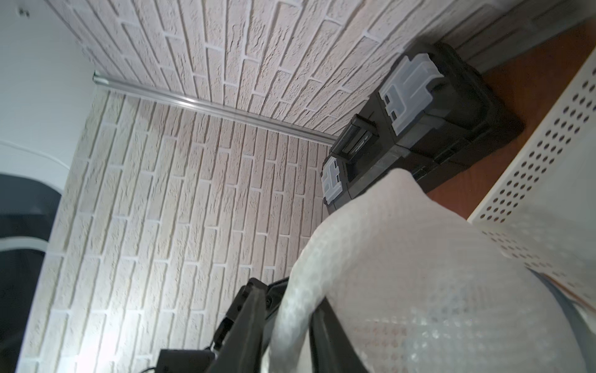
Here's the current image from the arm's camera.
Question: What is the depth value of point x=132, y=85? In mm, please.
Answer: 753

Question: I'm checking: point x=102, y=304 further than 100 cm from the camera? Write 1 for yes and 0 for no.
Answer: 0

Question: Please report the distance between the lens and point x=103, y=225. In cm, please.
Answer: 67.5

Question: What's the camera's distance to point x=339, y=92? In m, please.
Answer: 0.649

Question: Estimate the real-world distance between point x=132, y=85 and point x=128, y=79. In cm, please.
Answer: 2.2

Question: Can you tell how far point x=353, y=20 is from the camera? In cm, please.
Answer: 41.8

